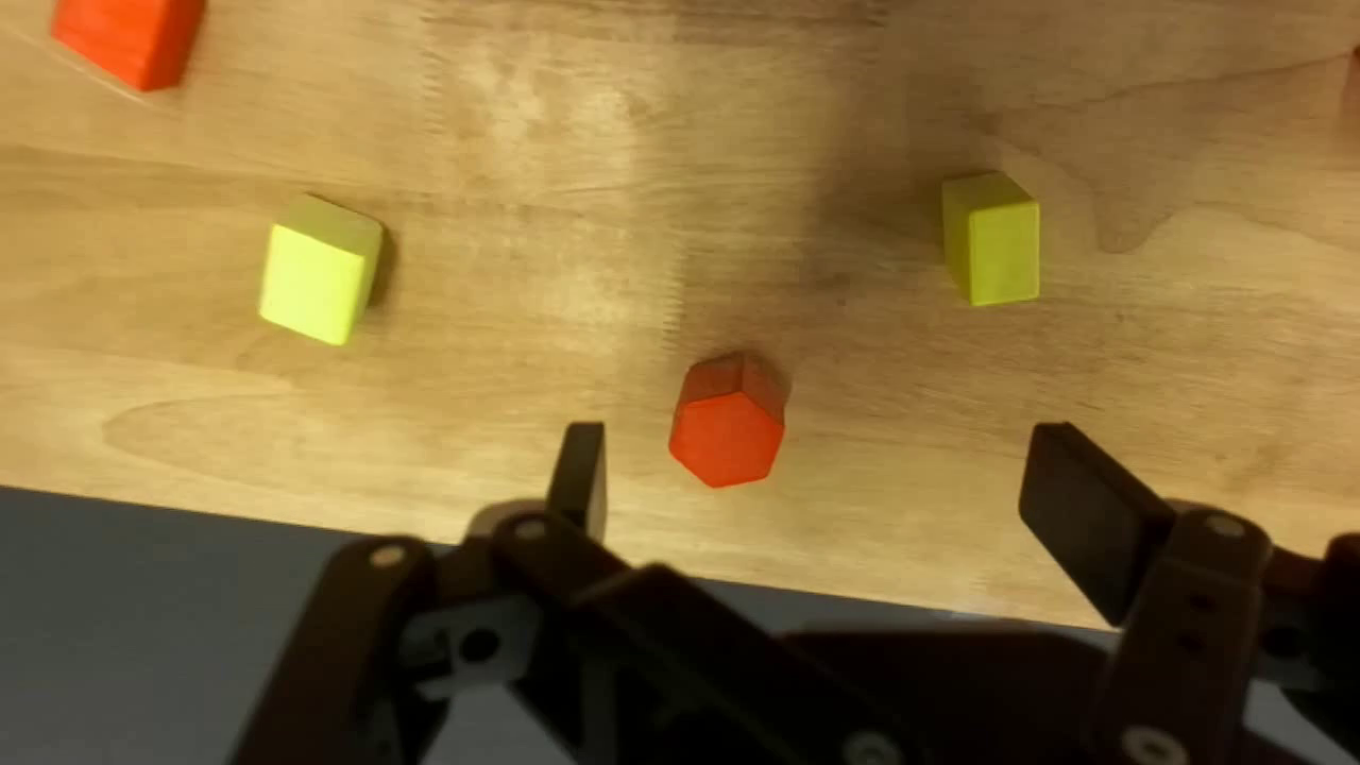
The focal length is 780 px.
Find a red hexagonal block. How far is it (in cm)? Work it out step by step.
Location: (729, 410)
Edges: (713, 485), (746, 352)
Size in pixels = √((746 − 713)² + (485 − 352)²) = 137 px
Physical size ≈ 4.6 cm
Depth = focal length × physical size / size in pixels = 780 × 4.6 / 137 = 26.2 cm
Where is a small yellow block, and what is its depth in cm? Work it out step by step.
Location: (323, 237)
Edges: (296, 331), (341, 207)
Size in pixels = √((341 − 296)² + (331 − 207)²) = 132 px
Physical size ≈ 4.3 cm
Depth = focal length × physical size / size in pixels = 780 × 4.3 / 132 = 25.4 cm
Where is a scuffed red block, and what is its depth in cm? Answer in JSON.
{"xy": [130, 33], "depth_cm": 22.4}
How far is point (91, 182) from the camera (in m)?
0.264
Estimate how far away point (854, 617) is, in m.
0.322
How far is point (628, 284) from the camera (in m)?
0.263
